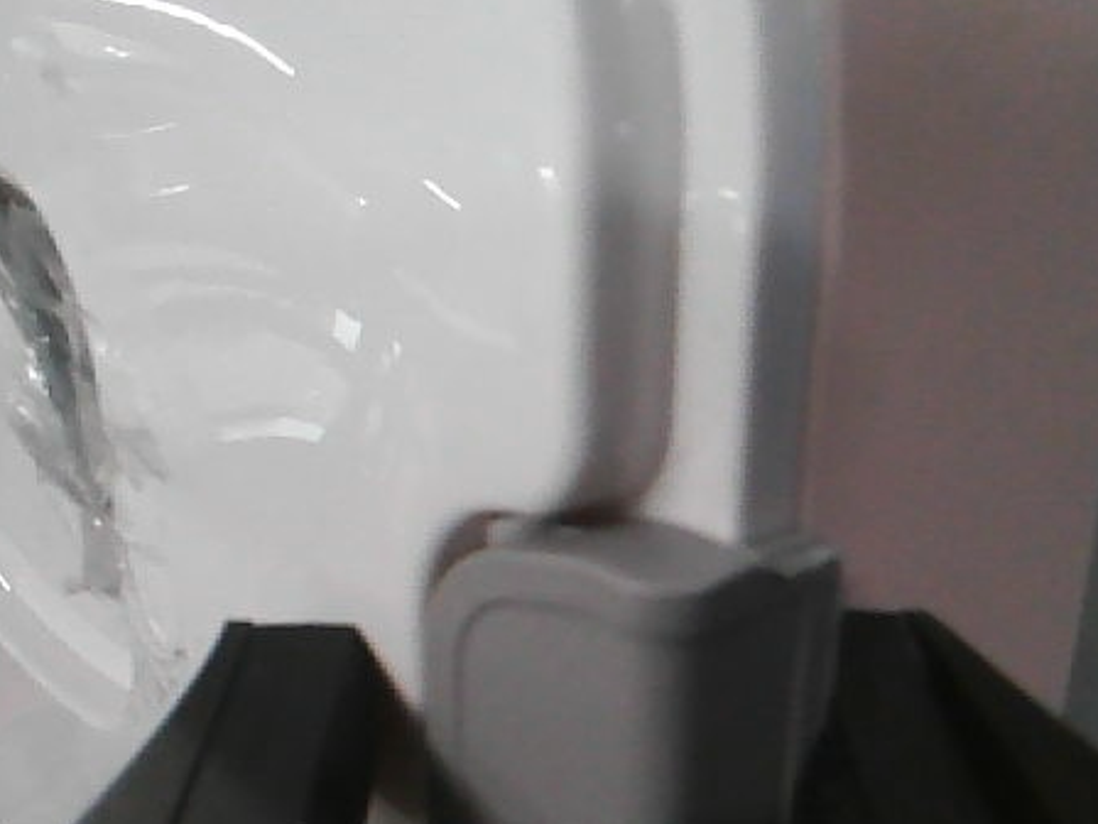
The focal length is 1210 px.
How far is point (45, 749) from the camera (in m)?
0.264
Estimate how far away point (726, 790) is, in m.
0.094
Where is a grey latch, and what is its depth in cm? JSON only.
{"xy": [623, 675], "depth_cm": 8.9}
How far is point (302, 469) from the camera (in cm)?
11.8
